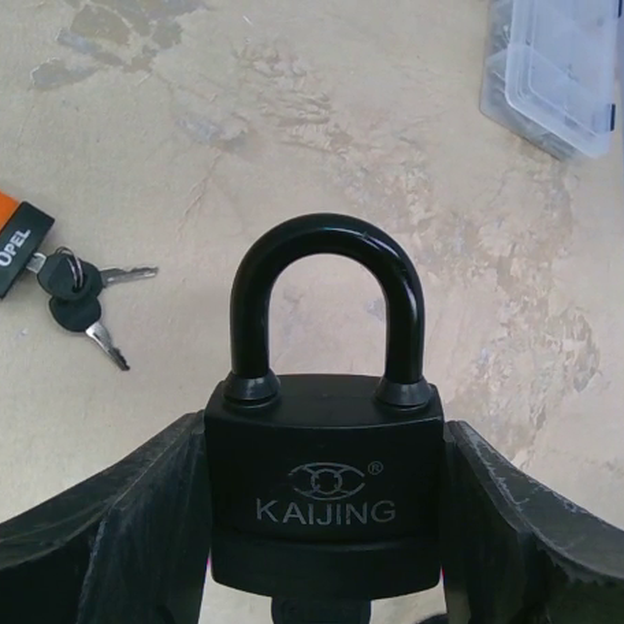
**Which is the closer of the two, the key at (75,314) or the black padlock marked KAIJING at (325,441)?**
black padlock marked KAIJING

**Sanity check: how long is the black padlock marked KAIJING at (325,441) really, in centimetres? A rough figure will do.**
8

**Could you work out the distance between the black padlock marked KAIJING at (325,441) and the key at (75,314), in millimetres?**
224

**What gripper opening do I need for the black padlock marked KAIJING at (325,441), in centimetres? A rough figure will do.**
5

